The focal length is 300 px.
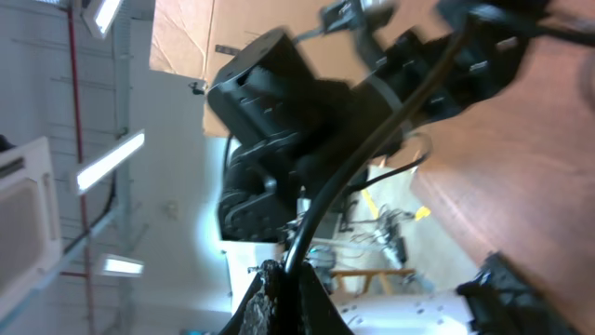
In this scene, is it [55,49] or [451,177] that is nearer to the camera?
[451,177]

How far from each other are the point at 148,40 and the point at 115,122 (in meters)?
1.030

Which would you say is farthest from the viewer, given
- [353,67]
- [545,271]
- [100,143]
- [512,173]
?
[100,143]

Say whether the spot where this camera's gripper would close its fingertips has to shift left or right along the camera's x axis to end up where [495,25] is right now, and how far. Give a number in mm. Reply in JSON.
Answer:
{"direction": "right", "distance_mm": 117}

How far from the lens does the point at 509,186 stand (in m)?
0.585

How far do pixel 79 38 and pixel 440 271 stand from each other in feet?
13.323

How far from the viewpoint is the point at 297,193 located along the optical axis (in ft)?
0.755

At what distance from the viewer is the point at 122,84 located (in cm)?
344.2

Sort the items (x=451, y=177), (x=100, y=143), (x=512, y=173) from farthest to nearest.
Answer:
(x=100, y=143), (x=451, y=177), (x=512, y=173)

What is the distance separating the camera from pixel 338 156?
0.213 meters

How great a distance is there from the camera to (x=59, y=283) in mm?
3664

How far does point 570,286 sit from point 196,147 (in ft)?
12.673

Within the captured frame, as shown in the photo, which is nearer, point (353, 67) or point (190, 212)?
point (353, 67)

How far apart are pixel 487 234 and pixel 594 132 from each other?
0.262m

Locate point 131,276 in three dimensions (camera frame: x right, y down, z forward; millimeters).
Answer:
(-2418, 1639, 4430)

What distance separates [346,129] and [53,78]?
4.113 metres

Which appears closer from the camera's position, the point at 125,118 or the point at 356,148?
the point at 356,148

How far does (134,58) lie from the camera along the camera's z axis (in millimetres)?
3502

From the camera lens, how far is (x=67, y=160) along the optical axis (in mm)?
3560

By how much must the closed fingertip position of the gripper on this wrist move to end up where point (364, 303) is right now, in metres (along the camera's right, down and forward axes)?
(0.100, 0.161, 0.333)

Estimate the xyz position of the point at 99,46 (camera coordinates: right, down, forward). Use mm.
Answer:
(-2127, -1307, 3260)

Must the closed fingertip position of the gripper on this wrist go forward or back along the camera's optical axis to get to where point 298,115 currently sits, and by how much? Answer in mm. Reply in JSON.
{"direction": "forward", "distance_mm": 99}

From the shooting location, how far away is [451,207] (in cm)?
75.0

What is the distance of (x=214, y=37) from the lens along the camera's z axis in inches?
32.51

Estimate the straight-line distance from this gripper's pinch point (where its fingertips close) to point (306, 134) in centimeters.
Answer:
12.2

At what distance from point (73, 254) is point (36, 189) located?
1406 millimetres

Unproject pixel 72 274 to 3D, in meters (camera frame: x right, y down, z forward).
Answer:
(-2.833, 1.372, 3.795)
